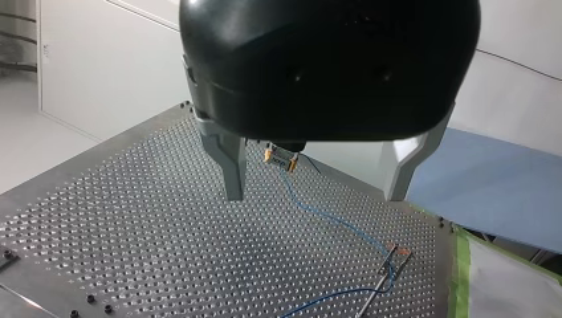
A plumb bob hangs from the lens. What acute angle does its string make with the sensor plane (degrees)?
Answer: 29
